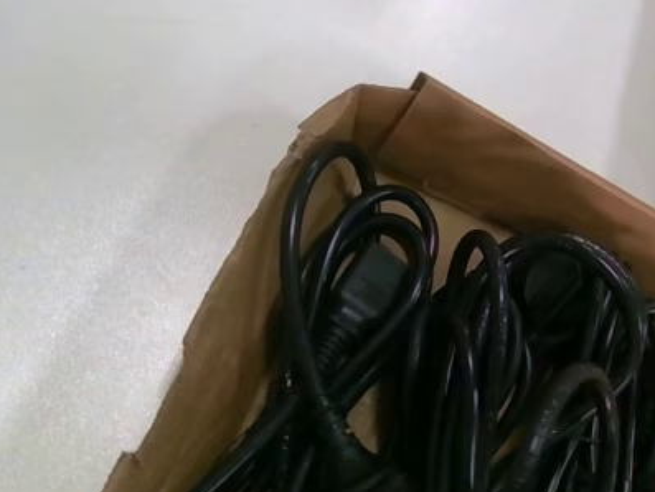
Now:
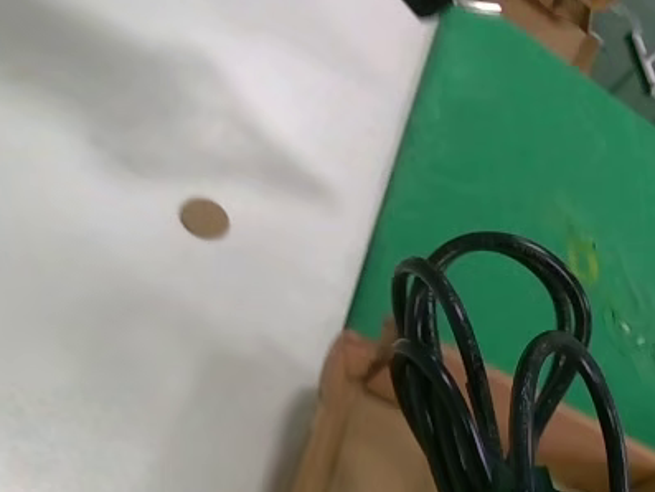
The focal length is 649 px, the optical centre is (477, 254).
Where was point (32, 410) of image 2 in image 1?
out of view
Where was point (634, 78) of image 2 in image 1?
out of view
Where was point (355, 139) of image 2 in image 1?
out of view
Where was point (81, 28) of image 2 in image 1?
out of view
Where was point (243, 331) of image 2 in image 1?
out of view
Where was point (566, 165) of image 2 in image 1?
out of view
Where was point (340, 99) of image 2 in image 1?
out of view
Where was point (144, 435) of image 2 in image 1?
out of view
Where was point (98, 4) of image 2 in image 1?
out of view
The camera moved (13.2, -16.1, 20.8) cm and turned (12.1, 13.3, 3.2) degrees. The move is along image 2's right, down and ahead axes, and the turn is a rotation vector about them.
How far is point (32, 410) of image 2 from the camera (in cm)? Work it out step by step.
Match in image 1: out of view, so can't triangulate
Depth by eye: about 25.1 cm
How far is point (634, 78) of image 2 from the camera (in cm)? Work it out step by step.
Match in image 1: out of view, so can't triangulate
Depth by eye: about 331.7 cm
